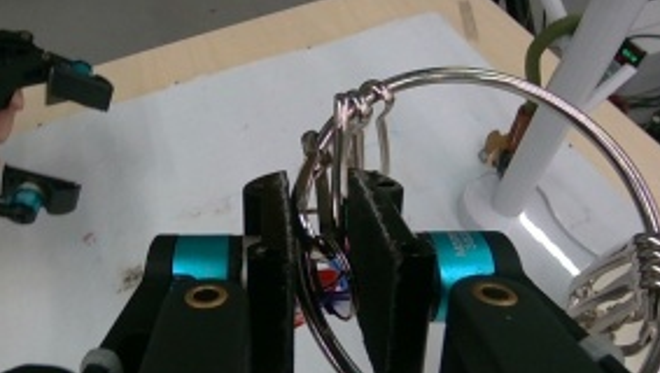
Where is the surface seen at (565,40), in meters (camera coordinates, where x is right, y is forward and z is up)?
(0.115, 0.267, 0.072)

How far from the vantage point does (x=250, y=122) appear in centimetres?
41.6

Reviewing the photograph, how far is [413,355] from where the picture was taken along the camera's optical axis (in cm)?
8.3

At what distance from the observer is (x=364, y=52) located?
1.551ft

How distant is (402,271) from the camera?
0.259 ft

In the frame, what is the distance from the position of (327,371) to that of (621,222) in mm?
225

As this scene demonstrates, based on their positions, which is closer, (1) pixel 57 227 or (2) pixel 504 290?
(2) pixel 504 290

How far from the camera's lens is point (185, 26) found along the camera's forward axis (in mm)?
1473

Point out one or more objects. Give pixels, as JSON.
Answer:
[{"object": "large silver wire key ring", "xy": [364, 108]}]

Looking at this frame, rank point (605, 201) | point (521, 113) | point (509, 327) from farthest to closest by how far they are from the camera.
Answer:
point (605, 201)
point (521, 113)
point (509, 327)

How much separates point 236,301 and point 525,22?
4.502 ft

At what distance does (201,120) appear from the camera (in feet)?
1.367

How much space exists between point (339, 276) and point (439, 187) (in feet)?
0.930

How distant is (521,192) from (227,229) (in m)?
0.194

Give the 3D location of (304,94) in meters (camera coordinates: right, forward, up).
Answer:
(-0.023, 0.437, 0.079)

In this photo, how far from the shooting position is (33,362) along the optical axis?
29.0cm

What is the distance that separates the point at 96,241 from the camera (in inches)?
13.47

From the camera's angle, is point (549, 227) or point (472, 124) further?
point (472, 124)
